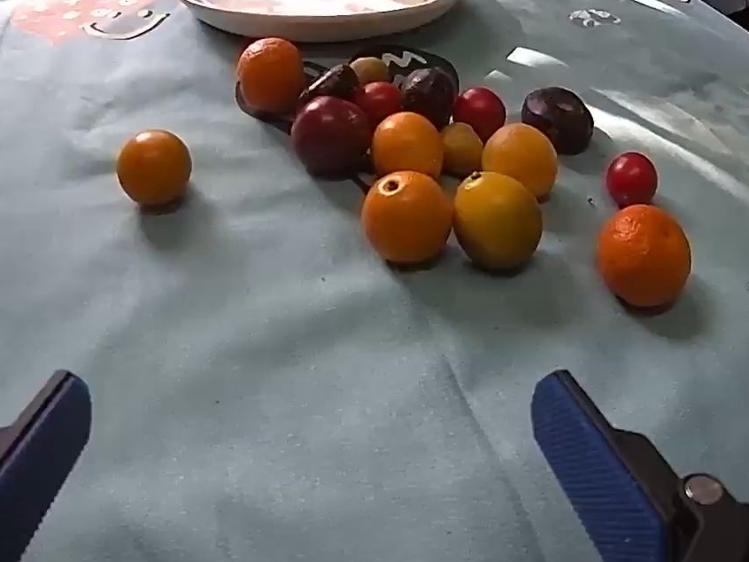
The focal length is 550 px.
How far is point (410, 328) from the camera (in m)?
0.20
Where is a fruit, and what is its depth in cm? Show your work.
Pixel: (425, 153)
Edge pixels: (371, 142), (443, 145)
Span in the image = sqrt((443 - 371)**2 + (145 - 142)**2) = 72 px
Actual span ~ 3.5 cm
Depth = focal length * actual span / span in the image = 550 * 3.5 / 72 = 26.7 cm
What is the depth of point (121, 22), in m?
0.45
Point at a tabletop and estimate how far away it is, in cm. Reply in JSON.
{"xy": [221, 366], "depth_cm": 19.4}
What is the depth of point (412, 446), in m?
0.16
